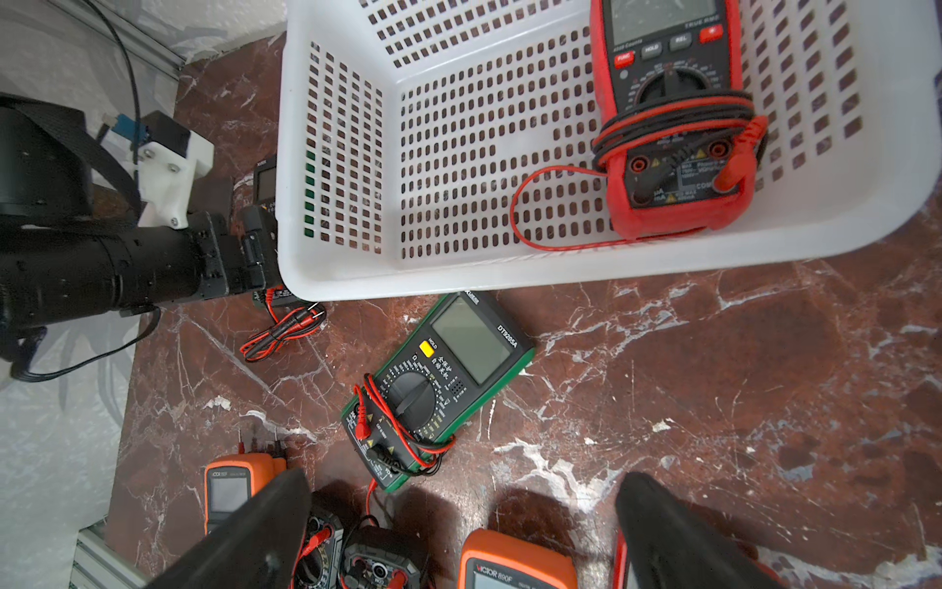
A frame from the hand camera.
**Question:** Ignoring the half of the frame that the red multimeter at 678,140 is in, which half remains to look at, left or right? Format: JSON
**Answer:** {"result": "left"}

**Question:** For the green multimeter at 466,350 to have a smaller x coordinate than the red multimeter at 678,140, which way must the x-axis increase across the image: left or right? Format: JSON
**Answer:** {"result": "right"}

